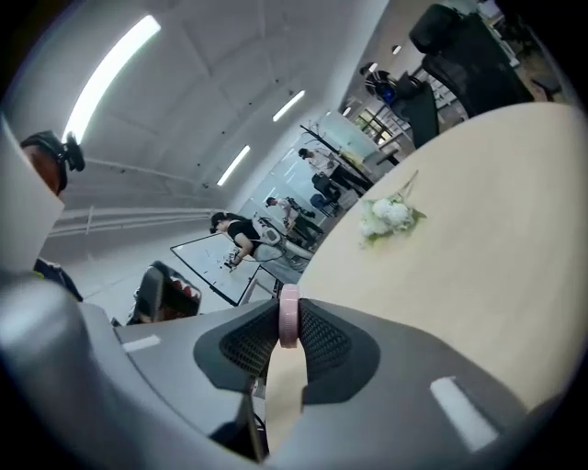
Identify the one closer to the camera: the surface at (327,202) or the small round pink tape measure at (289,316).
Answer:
the small round pink tape measure at (289,316)
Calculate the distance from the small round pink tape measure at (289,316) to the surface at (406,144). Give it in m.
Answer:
4.208 meters
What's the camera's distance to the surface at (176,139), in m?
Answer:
1.943 meters
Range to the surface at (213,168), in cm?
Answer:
352.9 centimeters
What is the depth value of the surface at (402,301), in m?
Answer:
0.174 meters
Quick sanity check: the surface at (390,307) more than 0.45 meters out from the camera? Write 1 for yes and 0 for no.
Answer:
0
